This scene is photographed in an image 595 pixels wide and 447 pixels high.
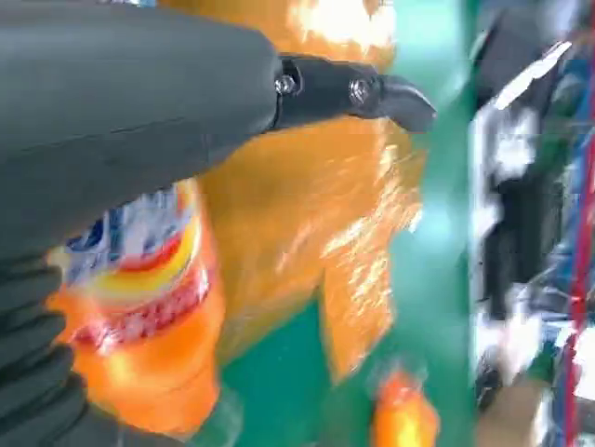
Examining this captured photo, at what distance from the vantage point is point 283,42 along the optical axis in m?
0.284

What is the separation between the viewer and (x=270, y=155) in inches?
11.21

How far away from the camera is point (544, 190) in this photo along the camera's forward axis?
0.745 metres

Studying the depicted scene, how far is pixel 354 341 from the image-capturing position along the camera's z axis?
39.6 centimetres

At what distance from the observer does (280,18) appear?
28.0 cm

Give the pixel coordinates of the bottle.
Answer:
(141, 318)
